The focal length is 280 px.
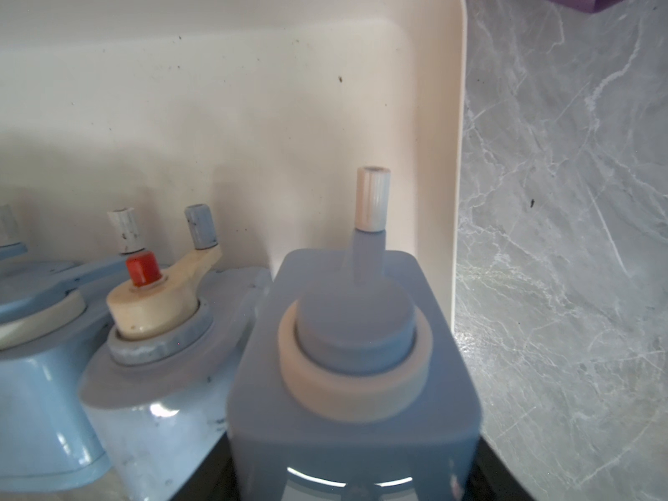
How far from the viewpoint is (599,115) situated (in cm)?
13.9

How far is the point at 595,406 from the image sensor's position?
0.199 metres

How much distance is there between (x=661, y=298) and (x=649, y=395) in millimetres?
77

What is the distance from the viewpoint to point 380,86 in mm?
138

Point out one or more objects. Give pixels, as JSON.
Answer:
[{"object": "blue sharpener", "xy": [350, 346]}]

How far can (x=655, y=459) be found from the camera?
0.213 metres

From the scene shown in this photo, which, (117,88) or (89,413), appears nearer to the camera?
(89,413)

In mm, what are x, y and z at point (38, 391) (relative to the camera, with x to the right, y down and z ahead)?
(-101, 46, 104)

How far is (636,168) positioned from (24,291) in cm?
29.5

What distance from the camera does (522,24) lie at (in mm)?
128

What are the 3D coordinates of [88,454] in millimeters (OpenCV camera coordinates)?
(-93, 73, 115)

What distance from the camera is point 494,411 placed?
203 millimetres

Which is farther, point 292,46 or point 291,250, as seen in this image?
point 291,250

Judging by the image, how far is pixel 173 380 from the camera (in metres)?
0.094

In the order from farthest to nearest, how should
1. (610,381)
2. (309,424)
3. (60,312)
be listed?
(610,381)
(60,312)
(309,424)

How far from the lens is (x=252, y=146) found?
15.0 centimetres

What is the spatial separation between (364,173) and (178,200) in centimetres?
11.8

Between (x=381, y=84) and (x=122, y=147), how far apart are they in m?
0.137
